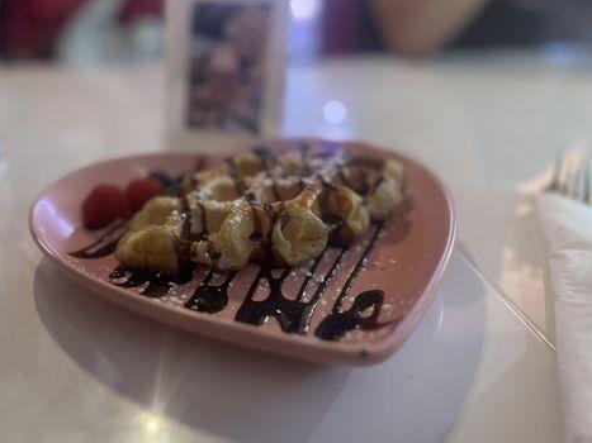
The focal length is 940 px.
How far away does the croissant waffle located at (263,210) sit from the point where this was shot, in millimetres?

Approx. 439 mm.

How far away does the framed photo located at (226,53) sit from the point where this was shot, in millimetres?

Approx. 612 mm.

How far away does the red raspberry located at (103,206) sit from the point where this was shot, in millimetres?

Approx. 479 mm.

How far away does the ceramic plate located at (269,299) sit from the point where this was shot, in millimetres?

Approx. 416 mm.

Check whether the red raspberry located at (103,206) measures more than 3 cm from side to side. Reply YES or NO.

NO.

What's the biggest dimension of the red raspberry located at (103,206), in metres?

Approx. 0.026 m.

